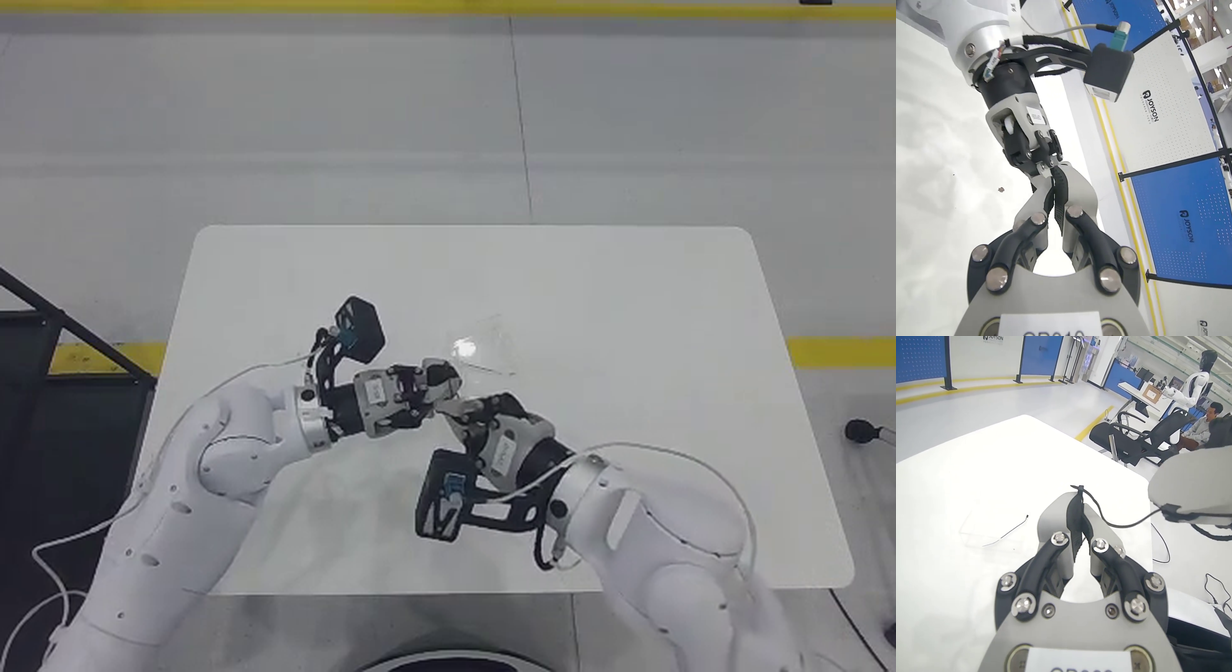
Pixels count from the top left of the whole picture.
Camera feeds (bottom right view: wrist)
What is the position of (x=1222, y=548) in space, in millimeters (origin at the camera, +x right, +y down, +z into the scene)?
(1779, 502, 1444)

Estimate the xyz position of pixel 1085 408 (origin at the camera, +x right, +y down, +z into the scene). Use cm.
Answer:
(44.9, -197.9, 306.5)

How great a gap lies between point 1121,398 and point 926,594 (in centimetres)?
621.5

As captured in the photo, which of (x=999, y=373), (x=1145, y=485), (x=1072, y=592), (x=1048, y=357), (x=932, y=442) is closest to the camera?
(x=1072, y=592)

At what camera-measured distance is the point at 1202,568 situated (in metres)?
1.207

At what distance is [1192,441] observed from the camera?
85.15 inches

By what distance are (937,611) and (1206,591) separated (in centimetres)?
168.5

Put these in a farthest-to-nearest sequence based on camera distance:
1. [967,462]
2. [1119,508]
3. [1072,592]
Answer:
[1119,508], [967,462], [1072,592]

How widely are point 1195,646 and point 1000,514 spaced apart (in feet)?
2.823

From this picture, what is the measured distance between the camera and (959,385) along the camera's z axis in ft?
6.360

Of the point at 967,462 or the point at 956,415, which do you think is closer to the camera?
the point at 967,462

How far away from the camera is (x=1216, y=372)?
3497 millimetres

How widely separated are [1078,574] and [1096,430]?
3.820 feet

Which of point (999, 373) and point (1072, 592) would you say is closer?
point (1072, 592)

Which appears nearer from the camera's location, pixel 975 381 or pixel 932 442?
pixel 932 442

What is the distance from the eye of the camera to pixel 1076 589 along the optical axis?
26.2cm

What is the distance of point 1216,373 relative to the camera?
3.523 metres

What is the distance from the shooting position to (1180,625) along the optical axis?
21.02 inches

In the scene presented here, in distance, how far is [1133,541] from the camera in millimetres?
369

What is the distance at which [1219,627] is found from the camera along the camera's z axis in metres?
0.517

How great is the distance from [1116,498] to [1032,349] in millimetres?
3440

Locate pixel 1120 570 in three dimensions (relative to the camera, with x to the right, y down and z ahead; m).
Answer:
(0.028, 0.033, 0.073)

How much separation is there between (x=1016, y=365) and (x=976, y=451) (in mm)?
3069
